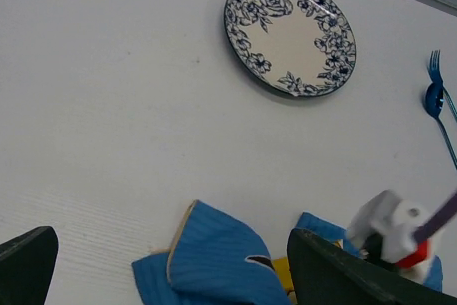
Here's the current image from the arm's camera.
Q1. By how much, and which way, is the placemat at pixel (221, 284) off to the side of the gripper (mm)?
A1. 39 millimeters right

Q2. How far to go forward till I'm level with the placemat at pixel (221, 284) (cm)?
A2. 9.1 centimeters

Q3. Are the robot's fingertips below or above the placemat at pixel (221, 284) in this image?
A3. above

